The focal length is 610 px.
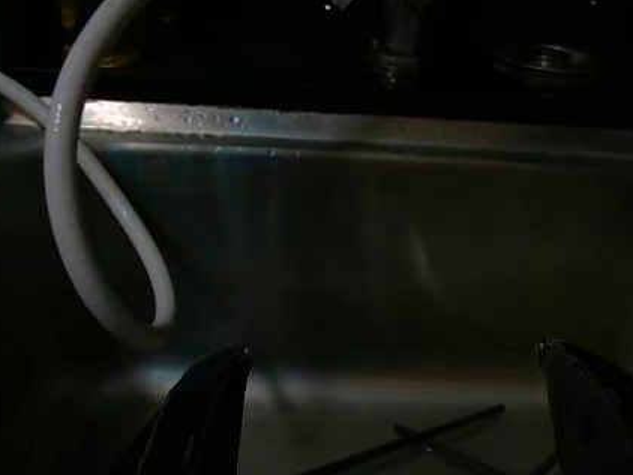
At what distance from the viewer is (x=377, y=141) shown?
380mm

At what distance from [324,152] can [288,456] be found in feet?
0.693

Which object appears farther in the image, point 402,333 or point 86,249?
point 402,333

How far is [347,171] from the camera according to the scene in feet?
1.245

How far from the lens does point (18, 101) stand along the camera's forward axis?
1.205 ft

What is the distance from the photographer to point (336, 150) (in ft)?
1.237

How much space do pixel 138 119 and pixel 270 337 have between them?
17.5cm

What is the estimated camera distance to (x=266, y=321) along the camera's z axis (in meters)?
0.434

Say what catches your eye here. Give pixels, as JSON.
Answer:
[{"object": "sink", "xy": [500, 246]}]

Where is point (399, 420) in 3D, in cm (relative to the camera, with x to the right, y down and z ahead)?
(6.2, 13.7, 44.2)

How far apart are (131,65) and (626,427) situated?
378 millimetres

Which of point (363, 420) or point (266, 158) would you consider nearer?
point (266, 158)

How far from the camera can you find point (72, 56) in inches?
9.31

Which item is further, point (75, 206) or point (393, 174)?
point (393, 174)

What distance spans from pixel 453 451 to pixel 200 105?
29.3 cm

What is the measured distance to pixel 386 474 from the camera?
40.7 centimetres

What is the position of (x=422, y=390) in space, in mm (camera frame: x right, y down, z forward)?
(82, 118, 456)

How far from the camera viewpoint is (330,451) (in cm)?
42.0
